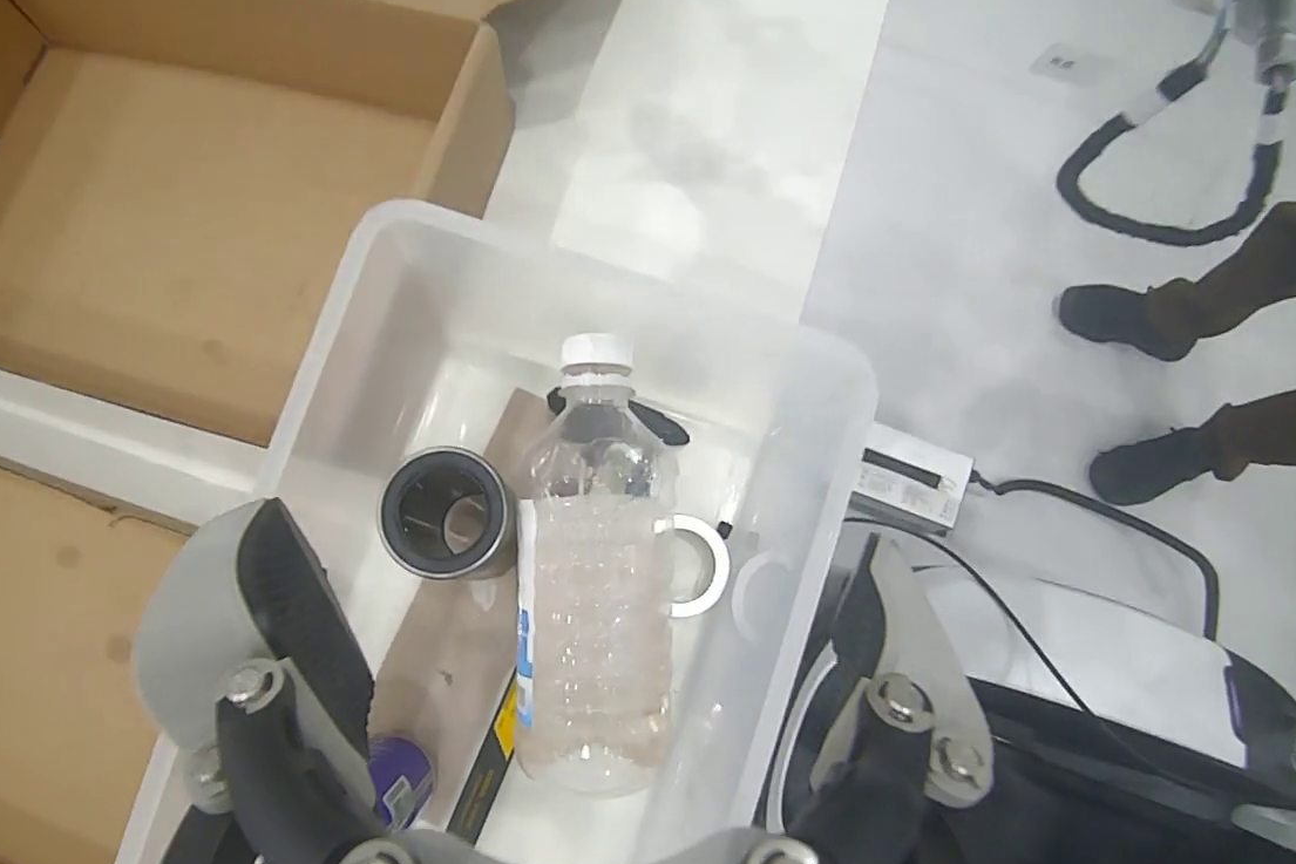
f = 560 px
How much is the width of the dark steel cylindrical bearing?

Something like 0.053 m.

Work out which of the crushed plastic bottle and the dark steel cylindrical bearing is closer to the camera.

It looks like the crushed plastic bottle is nearer.

What is the distance between the dark steel cylindrical bearing at column 446, row 515 and the crushed plastic bottle at column 592, row 592, measured point to point?

roughly 0.077 m

